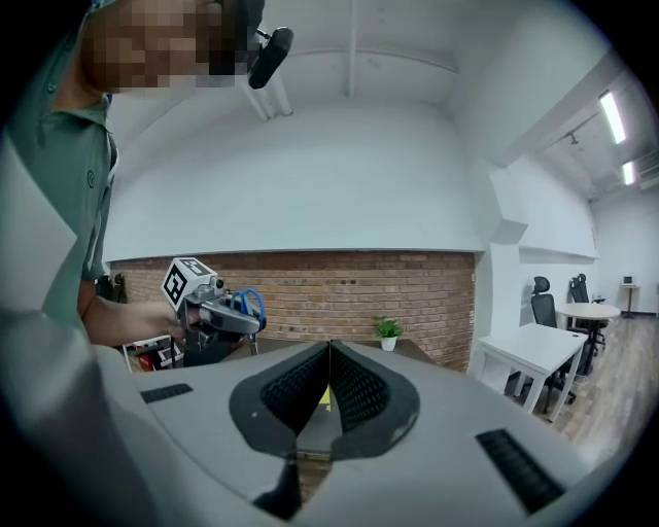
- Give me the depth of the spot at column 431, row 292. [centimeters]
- Approximately 104.8 cm
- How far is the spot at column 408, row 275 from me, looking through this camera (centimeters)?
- Approximately 107.3 cm
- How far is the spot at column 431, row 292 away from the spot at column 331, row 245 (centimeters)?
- Approximately 83.4 cm
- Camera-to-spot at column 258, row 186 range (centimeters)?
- Approximately 107.5 cm
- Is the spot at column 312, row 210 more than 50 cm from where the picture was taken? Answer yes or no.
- Yes
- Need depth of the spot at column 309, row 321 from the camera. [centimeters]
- Approximately 108.9 cm
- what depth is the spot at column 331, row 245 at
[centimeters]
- Approximately 99.2 cm
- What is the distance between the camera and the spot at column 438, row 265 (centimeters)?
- Approximately 106.2 cm
